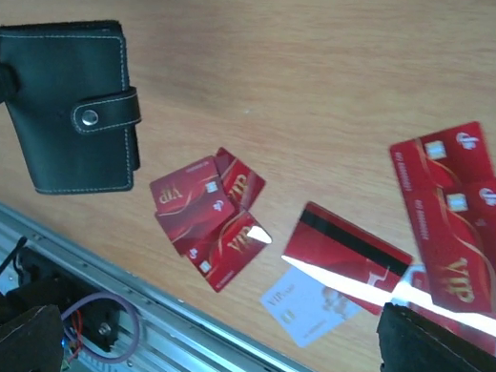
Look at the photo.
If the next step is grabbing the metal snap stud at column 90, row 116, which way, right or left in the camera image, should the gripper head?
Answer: Left.
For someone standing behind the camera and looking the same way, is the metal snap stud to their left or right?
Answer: Left.
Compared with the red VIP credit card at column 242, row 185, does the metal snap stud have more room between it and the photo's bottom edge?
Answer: Yes.
